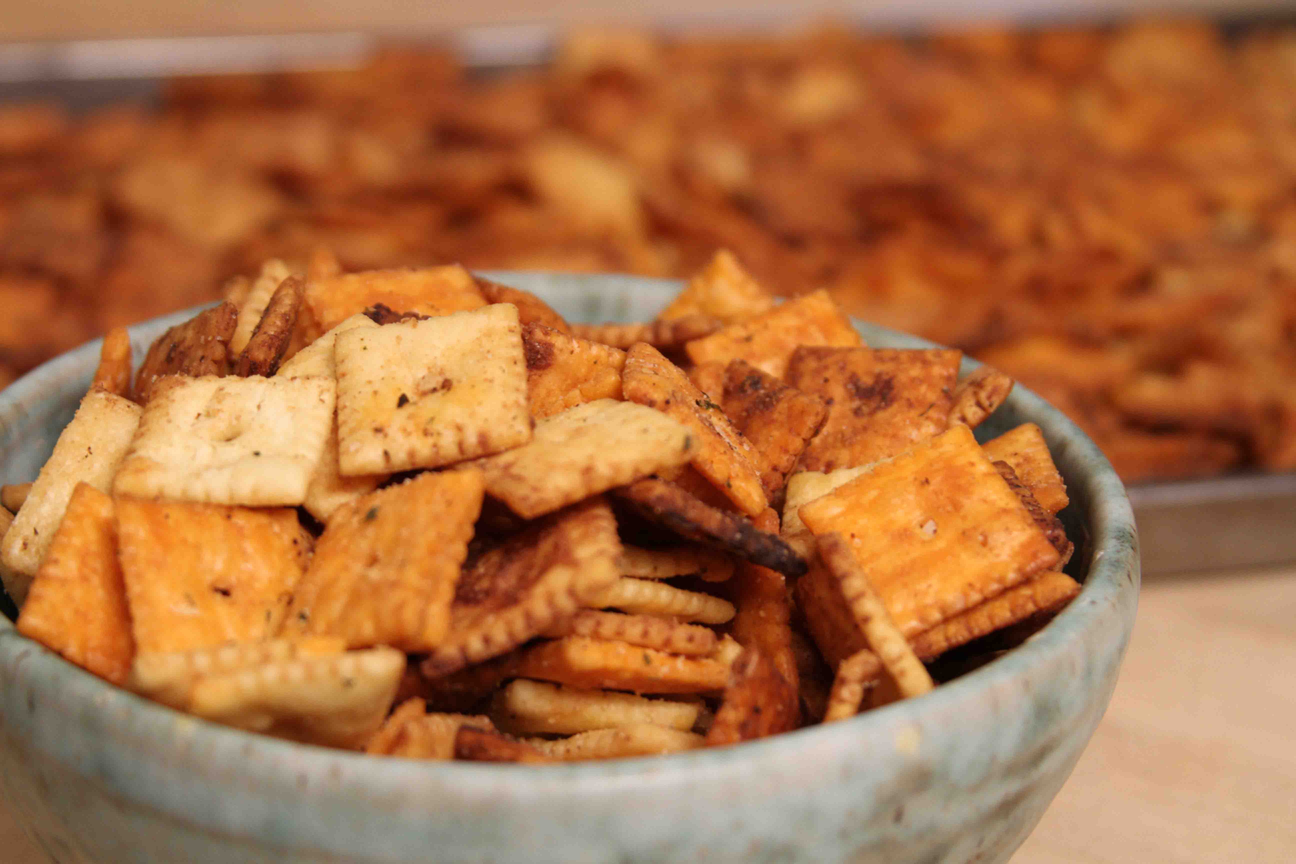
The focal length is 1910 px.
Before I do anything, I need to know how wide the crinkle-edged cracker at pixel (935, 530) is. (in cm) No need to be exact. 3 cm.
